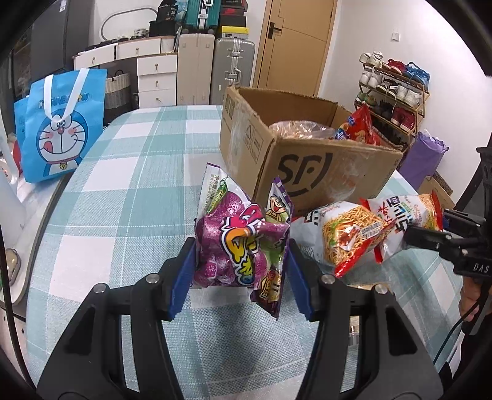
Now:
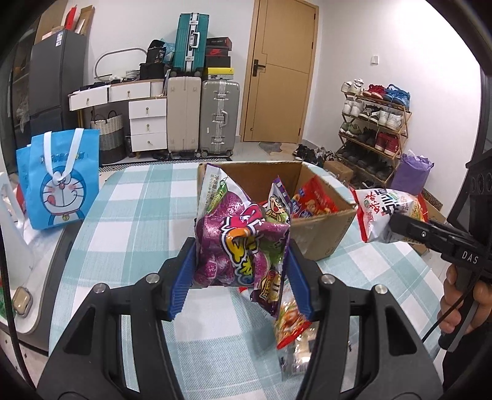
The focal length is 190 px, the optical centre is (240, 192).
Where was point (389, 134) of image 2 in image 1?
[406, 110]
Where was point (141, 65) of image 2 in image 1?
[151, 22]
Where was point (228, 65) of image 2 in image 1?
[243, 25]
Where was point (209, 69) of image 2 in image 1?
[223, 28]
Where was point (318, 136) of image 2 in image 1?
hidden
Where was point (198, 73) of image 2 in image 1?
[211, 31]
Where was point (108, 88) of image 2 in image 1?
[115, 46]
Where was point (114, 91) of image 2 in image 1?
[122, 49]
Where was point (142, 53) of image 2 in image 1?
[152, 12]
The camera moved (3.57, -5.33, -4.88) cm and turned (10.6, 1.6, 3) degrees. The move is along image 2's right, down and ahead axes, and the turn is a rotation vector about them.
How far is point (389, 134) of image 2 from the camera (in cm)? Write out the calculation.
In image 1: (406, 110)
Lens distortion: too large to triangulate
Depth by eye ≈ 114.8 cm
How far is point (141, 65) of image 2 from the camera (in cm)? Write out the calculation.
In image 1: (151, 22)
Lens distortion: too large to triangulate
Depth by eye ≈ 120.6 cm
